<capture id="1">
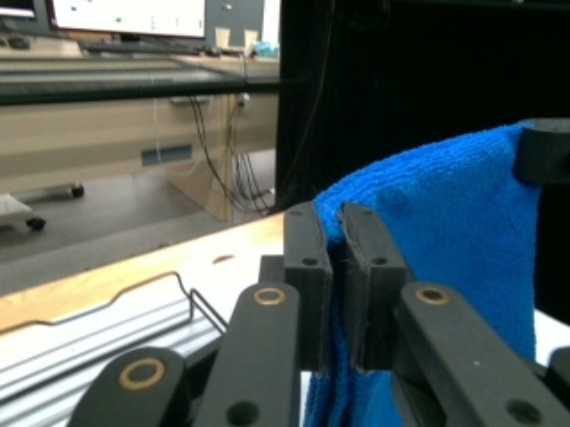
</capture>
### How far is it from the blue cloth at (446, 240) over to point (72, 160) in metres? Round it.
roughly 1.4 metres

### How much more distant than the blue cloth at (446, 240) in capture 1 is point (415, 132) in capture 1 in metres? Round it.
roughly 1.2 metres

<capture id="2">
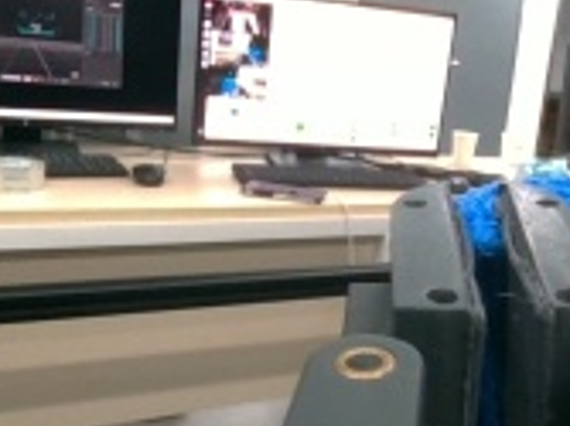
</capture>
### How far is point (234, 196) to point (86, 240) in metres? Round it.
roughly 0.3 metres

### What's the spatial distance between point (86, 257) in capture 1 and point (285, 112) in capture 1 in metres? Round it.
roughly 1.0 metres

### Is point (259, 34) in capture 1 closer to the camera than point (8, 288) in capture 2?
no

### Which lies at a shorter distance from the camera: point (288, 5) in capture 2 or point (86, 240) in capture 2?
point (86, 240) in capture 2

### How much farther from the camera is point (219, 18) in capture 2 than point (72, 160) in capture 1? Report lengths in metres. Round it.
0.3 metres

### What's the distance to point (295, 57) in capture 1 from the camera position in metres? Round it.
roughly 1.4 metres

